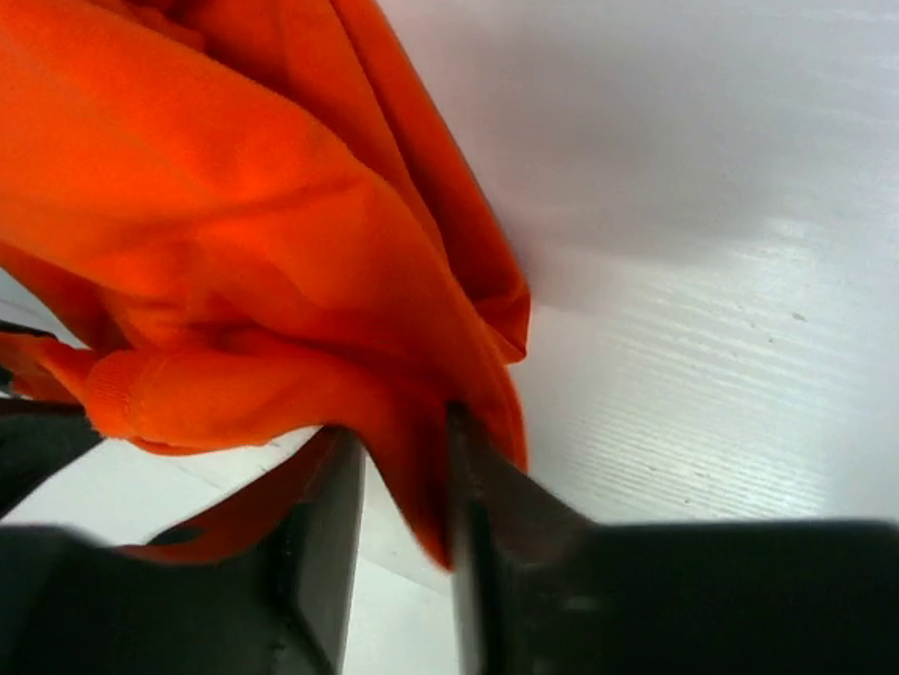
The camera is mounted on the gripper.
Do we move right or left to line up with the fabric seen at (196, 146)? left
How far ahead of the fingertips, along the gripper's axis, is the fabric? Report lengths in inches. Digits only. 1.4
